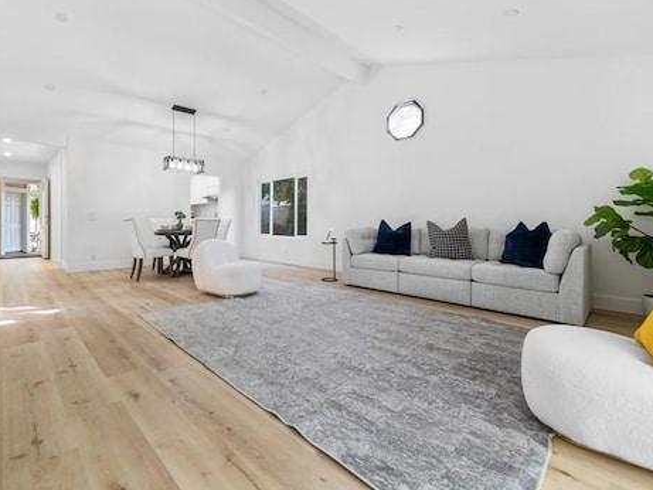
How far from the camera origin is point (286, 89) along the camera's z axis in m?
5.45

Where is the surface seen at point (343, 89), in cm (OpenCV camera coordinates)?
(25, -271, 575)

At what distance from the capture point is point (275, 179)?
7.22 meters

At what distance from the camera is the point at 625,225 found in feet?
10.9

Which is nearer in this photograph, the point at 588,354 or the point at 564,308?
the point at 588,354

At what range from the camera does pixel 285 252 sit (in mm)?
7058

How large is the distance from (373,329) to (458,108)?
11.3ft

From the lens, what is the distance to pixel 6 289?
405 centimetres

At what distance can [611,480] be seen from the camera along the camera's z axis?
140 cm

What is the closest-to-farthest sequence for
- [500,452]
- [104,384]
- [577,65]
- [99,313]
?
[500,452]
[104,384]
[99,313]
[577,65]

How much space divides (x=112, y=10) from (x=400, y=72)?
3879 mm

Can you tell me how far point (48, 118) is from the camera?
4874 mm

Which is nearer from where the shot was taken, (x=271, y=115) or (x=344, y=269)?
(x=344, y=269)

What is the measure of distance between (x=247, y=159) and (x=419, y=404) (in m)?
7.13

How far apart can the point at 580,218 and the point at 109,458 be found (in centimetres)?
469

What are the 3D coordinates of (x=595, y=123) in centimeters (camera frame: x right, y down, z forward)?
(287, -133, 393)

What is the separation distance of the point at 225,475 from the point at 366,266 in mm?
3501

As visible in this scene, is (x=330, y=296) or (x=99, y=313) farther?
(x=330, y=296)

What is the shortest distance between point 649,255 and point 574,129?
61.7 inches

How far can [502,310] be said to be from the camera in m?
3.65

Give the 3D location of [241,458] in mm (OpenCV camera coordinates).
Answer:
(-347, 835, 1347)

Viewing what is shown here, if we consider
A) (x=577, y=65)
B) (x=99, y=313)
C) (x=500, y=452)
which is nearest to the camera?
(x=500, y=452)

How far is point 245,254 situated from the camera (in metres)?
8.10
